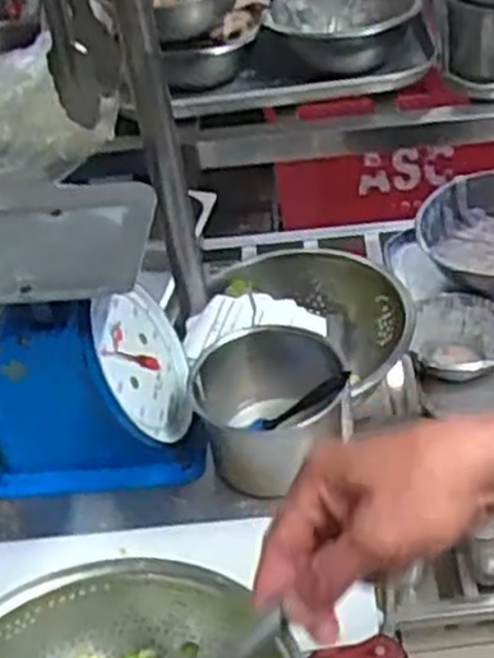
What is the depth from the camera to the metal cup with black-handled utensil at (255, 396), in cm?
81.5
